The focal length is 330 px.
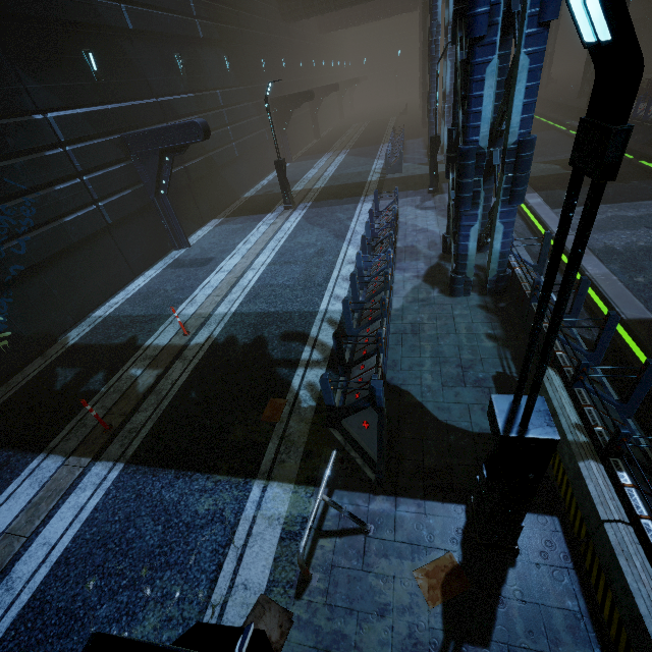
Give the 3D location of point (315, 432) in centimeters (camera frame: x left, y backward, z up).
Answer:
(20, -621, -203)

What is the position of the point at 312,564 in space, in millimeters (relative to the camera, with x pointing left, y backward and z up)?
(190, -4504, -3301)

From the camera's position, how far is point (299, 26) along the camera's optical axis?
3391cm

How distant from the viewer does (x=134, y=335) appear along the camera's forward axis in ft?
33.3

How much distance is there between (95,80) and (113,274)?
7163 mm

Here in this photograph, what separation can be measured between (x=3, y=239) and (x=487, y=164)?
1377cm

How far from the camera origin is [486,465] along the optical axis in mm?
3984

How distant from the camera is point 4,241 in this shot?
371 inches

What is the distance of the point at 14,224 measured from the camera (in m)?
9.48

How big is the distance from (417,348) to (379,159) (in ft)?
69.6

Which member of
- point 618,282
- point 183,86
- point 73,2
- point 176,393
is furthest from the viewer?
point 183,86

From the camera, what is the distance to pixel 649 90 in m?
24.8

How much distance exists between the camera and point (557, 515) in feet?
14.7

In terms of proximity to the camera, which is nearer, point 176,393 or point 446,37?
point 176,393

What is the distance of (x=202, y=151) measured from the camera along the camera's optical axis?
18.0 m

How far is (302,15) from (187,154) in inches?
901

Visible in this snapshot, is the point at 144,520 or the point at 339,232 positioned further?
the point at 339,232

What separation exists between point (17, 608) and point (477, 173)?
1081cm

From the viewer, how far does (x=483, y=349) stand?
23.5ft

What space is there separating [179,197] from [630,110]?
18.3m

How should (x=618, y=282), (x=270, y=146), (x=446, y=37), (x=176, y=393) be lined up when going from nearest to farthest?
(x=176, y=393) → (x=618, y=282) → (x=446, y=37) → (x=270, y=146)

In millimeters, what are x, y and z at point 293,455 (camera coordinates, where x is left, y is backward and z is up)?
(579, -5887, -2345)
